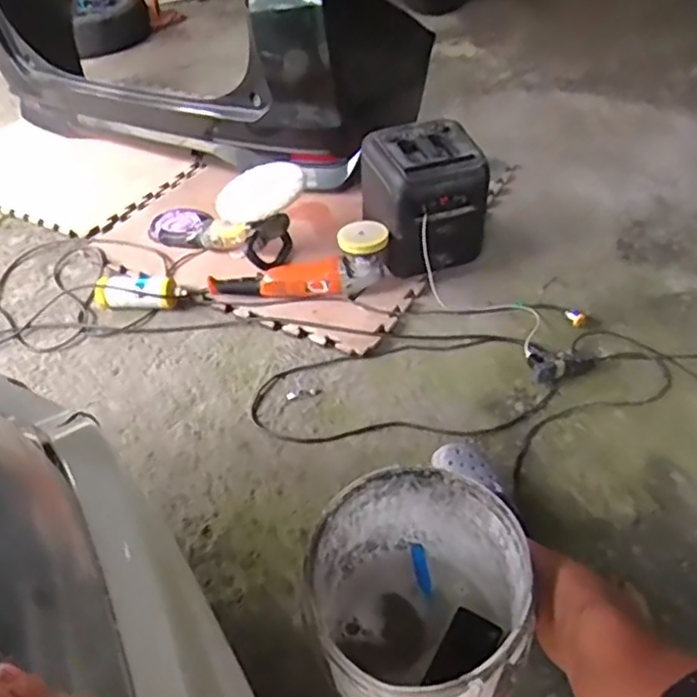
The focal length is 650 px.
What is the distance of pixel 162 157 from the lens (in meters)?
2.41

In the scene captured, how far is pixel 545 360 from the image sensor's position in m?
1.50

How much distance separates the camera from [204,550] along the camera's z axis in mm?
1223

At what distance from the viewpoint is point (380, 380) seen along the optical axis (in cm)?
152.9

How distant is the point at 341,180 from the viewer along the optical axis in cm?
221.0

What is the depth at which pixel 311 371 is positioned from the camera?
5.103 ft

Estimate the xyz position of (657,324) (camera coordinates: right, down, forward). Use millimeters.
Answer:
(739, -58, 1586)

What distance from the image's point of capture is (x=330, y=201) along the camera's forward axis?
6.728ft

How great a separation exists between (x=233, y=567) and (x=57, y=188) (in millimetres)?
1684

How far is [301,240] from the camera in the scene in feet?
6.27

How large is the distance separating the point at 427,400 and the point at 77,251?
1.22m

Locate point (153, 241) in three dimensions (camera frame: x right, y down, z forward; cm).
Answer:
(-58.5, -32.0, 194.2)

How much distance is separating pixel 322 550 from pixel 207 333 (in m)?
0.88

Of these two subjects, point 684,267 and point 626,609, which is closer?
point 626,609

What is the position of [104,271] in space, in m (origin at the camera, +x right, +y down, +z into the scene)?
(-0.709, -0.225, 1.878)

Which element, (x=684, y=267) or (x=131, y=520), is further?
(x=684, y=267)

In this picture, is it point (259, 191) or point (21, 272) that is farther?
point (21, 272)

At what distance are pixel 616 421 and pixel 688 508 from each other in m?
0.21

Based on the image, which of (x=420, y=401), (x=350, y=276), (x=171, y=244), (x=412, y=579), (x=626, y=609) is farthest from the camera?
(x=171, y=244)

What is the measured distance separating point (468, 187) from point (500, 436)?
59.4 centimetres

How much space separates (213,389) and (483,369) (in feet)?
2.08

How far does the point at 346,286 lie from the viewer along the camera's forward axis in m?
1.66

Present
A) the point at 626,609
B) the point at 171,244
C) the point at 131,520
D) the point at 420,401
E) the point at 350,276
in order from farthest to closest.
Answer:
the point at 171,244, the point at 350,276, the point at 420,401, the point at 626,609, the point at 131,520
